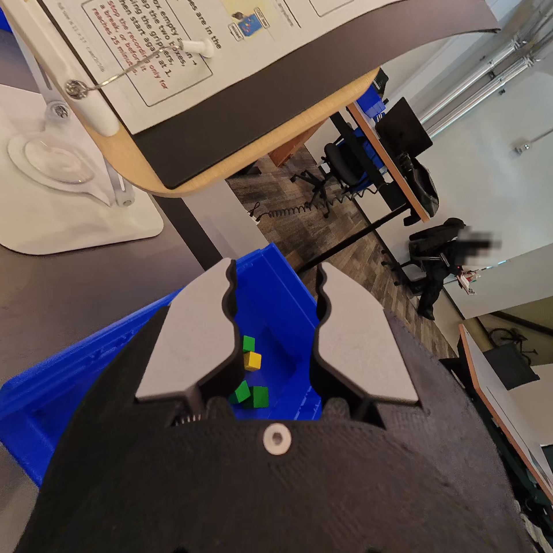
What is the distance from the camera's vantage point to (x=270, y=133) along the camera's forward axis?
17.3cm

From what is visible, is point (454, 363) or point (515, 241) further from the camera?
point (515, 241)

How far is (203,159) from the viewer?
165 mm

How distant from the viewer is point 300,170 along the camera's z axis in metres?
3.151

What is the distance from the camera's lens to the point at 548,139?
2.881 meters

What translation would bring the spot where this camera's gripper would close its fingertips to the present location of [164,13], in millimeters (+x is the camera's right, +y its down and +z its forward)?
(-80, -179, 20)

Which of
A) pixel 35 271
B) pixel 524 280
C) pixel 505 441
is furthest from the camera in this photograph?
pixel 524 280

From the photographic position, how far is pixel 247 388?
0.298 metres

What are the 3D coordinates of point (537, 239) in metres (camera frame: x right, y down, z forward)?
(3.678, -0.518, 3.272)

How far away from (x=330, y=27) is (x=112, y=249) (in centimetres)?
30.8

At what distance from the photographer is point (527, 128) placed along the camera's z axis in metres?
2.930

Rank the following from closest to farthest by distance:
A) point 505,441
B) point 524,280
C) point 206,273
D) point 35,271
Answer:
point 206,273 → point 35,271 → point 505,441 → point 524,280

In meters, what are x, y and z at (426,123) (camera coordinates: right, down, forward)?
(2.141, -2.187, 3.308)

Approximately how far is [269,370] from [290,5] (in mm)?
397

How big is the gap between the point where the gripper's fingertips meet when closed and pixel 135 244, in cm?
25.0

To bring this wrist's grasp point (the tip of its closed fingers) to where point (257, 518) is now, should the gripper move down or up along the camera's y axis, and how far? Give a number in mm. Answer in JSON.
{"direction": "down", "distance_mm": 49}

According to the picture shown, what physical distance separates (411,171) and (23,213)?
60.43 inches

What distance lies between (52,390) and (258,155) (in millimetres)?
238

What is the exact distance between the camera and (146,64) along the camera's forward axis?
0.535 feet

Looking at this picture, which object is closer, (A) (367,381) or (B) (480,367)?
(A) (367,381)

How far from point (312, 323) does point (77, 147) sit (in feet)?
1.310

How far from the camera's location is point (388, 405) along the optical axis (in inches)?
2.40

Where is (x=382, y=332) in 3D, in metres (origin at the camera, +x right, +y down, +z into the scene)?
(0.037, 0.020, 0.082)

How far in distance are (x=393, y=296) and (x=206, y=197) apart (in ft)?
11.811

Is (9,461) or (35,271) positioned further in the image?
(35,271)

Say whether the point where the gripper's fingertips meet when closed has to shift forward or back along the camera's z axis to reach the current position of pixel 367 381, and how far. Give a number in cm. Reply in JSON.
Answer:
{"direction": "back", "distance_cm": 7.9}

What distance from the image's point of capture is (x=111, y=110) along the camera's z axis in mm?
157
